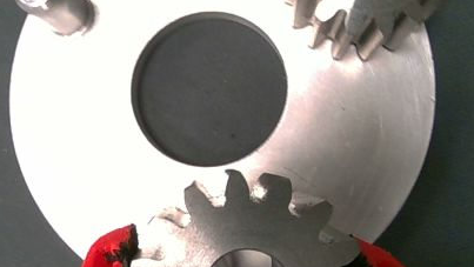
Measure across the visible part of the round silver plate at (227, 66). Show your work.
Physical size ≈ 12.9 cm
Opposite edges: (12, 78), (430, 56)
Size in the image = √((430 - 12)² + (78 - 56)²) = 419 px
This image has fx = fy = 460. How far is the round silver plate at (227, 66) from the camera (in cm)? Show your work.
Distance = focal length × physical size / size in the image = 460 × 12.9 / 419 = 14.2 cm
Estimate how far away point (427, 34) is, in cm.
14.0
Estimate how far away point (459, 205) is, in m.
0.133
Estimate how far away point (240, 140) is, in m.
0.145
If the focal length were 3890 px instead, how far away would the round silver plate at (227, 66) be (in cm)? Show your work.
Distance = focal length × physical size / size in the image = 3890 × 12.9 / 419 = 119.8 cm
